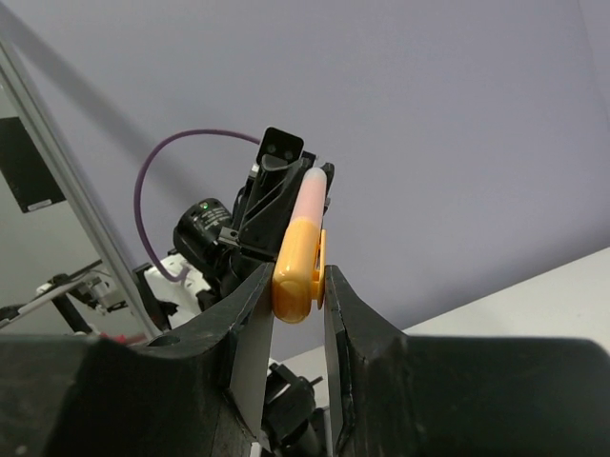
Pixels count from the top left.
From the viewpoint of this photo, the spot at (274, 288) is 12.8 centimetres away.
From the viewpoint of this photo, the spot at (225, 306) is 9.8 centimetres away.
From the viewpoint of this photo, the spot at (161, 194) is 74.0 centimetres away.
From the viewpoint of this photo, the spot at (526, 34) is 70.3 centimetres away.
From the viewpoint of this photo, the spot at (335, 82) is 70.1 centimetres away.
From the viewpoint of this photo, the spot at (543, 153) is 75.1 centimetres away.
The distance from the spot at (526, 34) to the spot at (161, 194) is 77.0 centimetres.
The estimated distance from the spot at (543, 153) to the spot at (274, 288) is 80.5 centimetres.
